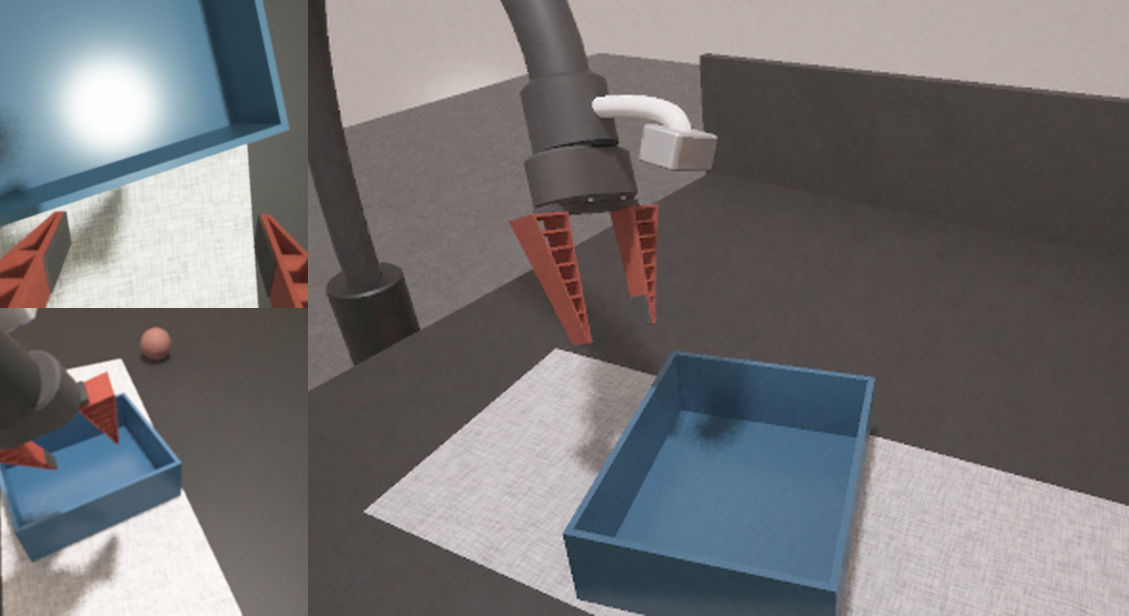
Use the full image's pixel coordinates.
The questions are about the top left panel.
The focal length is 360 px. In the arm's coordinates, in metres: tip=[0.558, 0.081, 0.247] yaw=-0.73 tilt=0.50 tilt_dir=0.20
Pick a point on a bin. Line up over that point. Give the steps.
Bin: pixel (70, 100)
Spot straight below the gripper: (107, 172)
Error right in the image ≈ -0.027 m
Error up in the image ≈ 0.052 m
Image right, in the arm's axes = (cos(yaw), sin(yaw)) = (cos(-0.73), sin(-0.73)) = (0.745, -0.667)
Image up, in the arm's axes = (-sin(yaw), cos(yaw)) = (0.667, 0.745)
Move = error right × image right + error up × image up = -0.027 × (0.745, -0.667) + 0.052 × (0.667, 0.745) = (0.015, 0.057) m
Target = tip + move = (0.558, 0.081) + (0.015, 0.057) = (0.573, 0.138) m
Distance to move = √(0.015² + 0.057²) = 0.059 m
Lined up before the move (within 0.02 m)? 0.059 ≥ 0.02, so no
